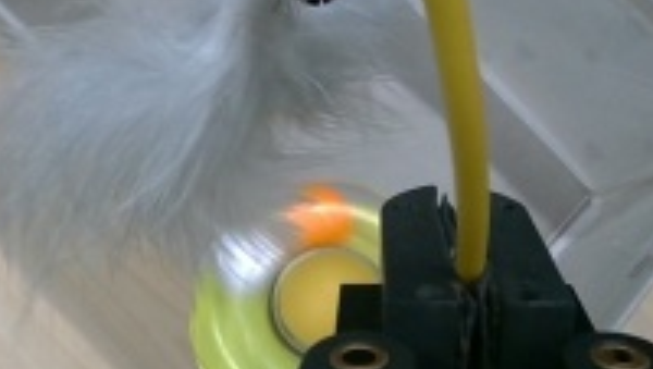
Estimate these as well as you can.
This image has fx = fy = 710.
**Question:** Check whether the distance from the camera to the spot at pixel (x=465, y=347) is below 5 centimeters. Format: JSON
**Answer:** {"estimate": false}

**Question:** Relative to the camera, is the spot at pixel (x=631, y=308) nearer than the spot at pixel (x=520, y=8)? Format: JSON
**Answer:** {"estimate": true}

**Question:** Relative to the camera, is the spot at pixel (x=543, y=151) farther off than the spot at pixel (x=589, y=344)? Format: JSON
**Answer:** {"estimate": true}

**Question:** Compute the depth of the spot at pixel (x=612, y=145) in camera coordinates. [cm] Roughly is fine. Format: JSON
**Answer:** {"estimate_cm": 50}

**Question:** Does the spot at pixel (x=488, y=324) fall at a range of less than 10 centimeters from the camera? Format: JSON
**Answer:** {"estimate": true}

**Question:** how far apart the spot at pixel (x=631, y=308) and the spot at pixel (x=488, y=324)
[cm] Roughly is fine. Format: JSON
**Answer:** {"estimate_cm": 28}

